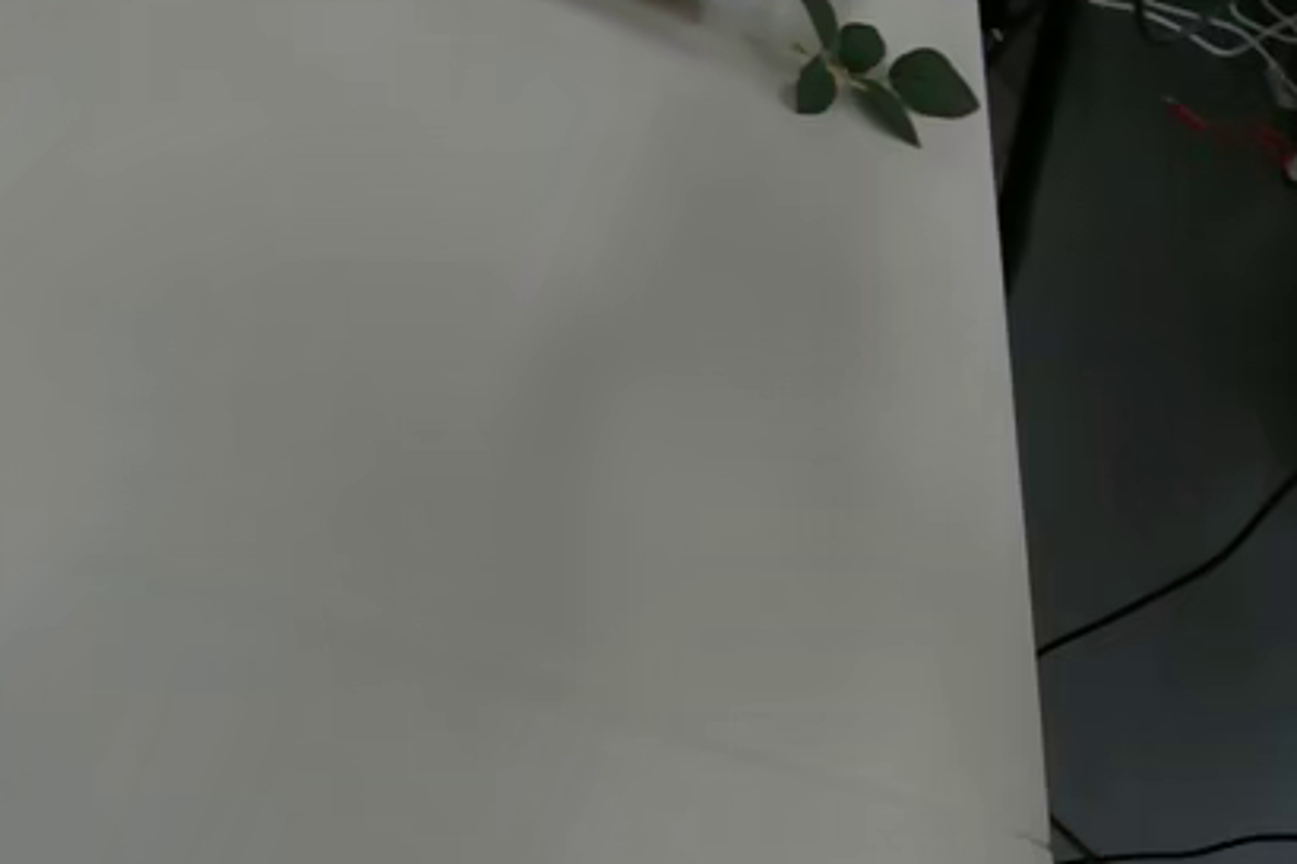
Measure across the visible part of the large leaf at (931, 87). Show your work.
Physical span: about 5.4 cm
Opposite edges: (901, 56), (959, 115)
Apparent span = sqrt((959 - 901)^2 + (115 - 56)^2) = 83 px
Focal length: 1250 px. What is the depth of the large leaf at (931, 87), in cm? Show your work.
Distance = focal length * physical span / apparent span = 1250 * 5.4 / 83 = 81.3 cm
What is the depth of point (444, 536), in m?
0.463
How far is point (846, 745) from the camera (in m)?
0.468
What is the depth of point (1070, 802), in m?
1.505
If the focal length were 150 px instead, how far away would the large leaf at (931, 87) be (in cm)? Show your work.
Distance = focal length * physical span / apparent span = 150 * 5.4 / 83 = 9.8 cm
